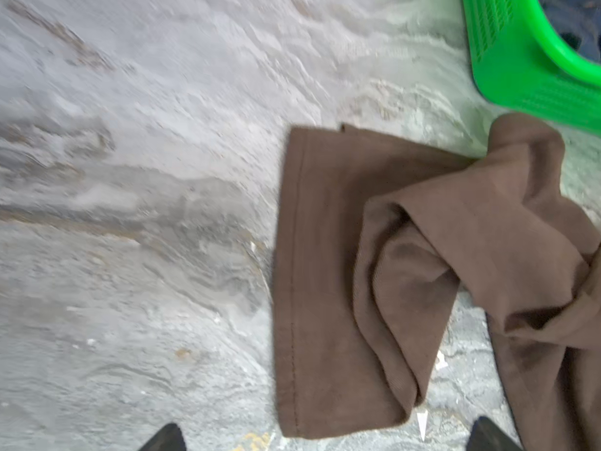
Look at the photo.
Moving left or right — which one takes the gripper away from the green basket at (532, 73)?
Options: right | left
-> left
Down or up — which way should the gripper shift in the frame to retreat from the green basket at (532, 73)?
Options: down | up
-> down
